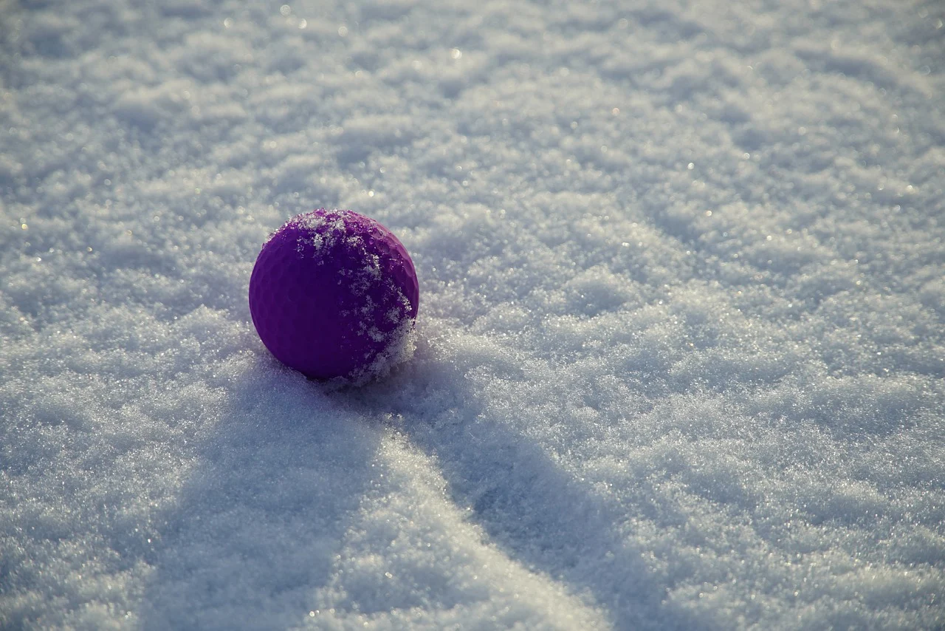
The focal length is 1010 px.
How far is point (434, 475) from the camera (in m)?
0.233
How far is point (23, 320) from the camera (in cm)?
26.5
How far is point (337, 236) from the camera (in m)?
0.243
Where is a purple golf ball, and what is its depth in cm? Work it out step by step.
Pixel: (334, 295)
Opposite edges: (283, 225), (387, 369)
Span in pixels = √((387 − 283)² + (369 − 225)²) = 178 px
Actual span ≈ 4.3 cm
Depth = focal length × actual span ÷ span in pixels = 1010 × 4.3 ÷ 178 = 24.4 cm
